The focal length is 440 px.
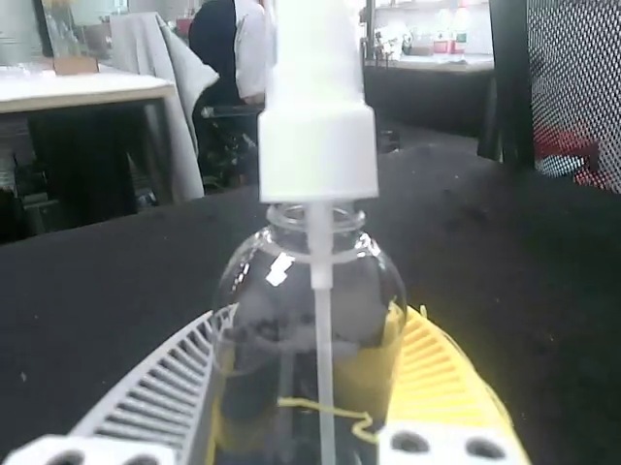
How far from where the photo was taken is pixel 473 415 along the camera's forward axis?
0.271 ft

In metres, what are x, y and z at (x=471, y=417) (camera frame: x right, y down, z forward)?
(0.032, 0.035, 0.082)

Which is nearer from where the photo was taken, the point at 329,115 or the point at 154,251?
the point at 329,115

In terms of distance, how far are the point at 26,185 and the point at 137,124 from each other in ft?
1.925

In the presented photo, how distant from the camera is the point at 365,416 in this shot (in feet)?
0.296

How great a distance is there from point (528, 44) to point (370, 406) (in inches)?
15.52

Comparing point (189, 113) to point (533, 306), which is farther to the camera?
point (189, 113)

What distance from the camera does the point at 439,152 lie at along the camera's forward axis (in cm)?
52.8

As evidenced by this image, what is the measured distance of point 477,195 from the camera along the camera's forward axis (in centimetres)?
40.2

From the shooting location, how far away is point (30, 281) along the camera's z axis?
281mm

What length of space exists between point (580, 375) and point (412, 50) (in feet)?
7.653

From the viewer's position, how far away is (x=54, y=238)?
336 mm

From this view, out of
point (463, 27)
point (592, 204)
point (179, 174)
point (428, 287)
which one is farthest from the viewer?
point (463, 27)

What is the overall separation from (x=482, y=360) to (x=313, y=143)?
17.3 cm

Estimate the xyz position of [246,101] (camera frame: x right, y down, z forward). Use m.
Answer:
(-0.191, -0.459, 1.605)

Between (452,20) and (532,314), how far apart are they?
7.350 feet

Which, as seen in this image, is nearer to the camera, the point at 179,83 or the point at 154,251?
the point at 154,251

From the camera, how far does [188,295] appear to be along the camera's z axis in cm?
26.2

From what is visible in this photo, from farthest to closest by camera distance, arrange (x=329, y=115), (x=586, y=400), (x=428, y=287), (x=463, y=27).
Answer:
(x=463, y=27) > (x=428, y=287) > (x=586, y=400) > (x=329, y=115)

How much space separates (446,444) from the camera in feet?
0.239

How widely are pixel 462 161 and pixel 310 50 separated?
0.453 metres

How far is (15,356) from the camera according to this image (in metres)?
0.217

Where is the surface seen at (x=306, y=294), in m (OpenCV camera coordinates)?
(0.001, 0.013, 0.086)
